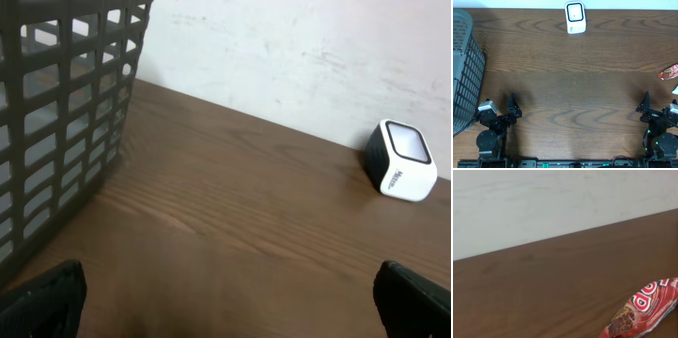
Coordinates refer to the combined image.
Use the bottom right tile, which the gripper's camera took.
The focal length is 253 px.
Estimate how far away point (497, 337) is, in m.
0.36
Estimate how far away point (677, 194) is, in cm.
67.6
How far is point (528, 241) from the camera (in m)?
0.63
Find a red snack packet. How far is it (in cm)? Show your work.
Location: (644, 309)
Opposite edges: (630, 298), (657, 323)
Span in the image = √((657 - 630)² + (323 - 298)²) = 37 px
Physical span ≈ 4.8 cm
Distance = focal length × physical span / span in the image = 253 × 4.8 / 37 = 32.8 cm
